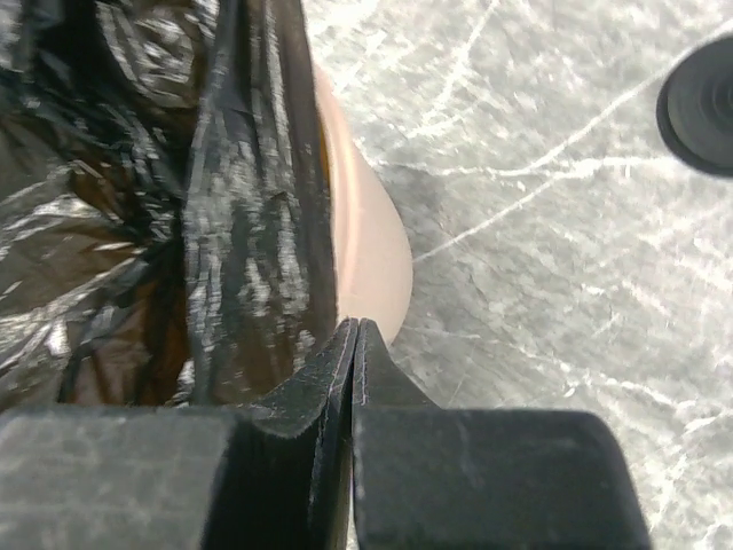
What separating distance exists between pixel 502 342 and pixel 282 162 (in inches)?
10.91

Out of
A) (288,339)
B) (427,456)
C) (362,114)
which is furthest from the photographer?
(362,114)

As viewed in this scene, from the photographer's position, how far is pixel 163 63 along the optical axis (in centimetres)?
20.6

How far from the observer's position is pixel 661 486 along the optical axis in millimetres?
338

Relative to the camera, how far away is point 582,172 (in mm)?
377

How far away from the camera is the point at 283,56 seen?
0.160 metres

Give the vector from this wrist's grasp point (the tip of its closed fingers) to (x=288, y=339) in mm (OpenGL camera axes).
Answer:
(-25, -5, -9)

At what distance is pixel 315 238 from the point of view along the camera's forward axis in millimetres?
162

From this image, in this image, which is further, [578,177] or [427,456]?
[578,177]

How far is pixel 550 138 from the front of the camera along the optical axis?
0.386 m

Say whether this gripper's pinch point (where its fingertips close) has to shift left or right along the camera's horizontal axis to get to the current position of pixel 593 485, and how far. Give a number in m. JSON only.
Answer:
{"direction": "right", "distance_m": 0.020}

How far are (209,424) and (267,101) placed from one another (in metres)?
0.148

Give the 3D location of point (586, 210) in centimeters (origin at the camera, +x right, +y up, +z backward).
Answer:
(17.6, 5.2, -37.2)

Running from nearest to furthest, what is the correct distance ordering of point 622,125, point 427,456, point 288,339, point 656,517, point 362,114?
point 427,456 → point 288,339 → point 656,517 → point 622,125 → point 362,114

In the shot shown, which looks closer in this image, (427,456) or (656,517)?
(427,456)

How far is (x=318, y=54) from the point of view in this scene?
1.482 feet

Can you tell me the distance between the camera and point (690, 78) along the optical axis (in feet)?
1.153

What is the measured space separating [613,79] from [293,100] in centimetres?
33.3

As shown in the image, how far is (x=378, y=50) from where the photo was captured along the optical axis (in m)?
0.436

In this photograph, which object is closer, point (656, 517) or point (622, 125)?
point (656, 517)

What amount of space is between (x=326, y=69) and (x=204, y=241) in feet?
1.147

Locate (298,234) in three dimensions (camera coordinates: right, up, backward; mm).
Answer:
(-27, 14, -159)

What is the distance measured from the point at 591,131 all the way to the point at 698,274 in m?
0.143

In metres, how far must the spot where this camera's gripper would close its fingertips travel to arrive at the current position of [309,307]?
0.021

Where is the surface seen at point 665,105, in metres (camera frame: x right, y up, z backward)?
(0.233, 0.134, -0.357)

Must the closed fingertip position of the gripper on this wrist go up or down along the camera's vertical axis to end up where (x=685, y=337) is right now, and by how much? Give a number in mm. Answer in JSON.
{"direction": "down", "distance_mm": 32}

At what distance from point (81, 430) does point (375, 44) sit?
46.8cm
